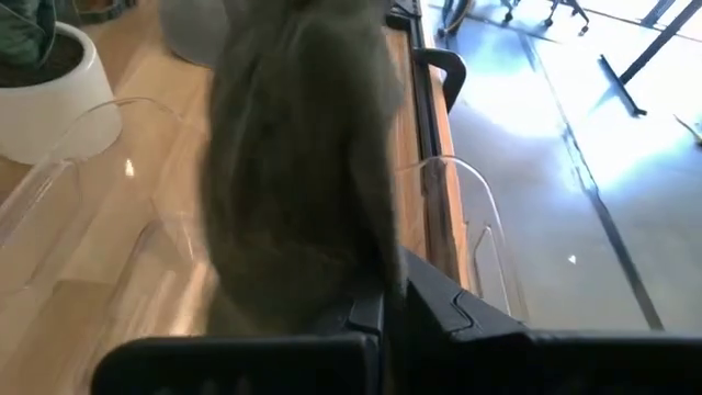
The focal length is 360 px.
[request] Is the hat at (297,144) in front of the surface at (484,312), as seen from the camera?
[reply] No.
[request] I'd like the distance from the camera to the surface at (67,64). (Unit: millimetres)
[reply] Roughly 269 millimetres.
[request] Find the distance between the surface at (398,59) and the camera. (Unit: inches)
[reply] Roughly 20.7 inches.
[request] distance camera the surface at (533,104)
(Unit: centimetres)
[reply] Roughly 232.7 centimetres.
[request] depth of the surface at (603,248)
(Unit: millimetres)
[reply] Roughly 1660 millimetres.
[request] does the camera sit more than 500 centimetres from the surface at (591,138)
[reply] No.
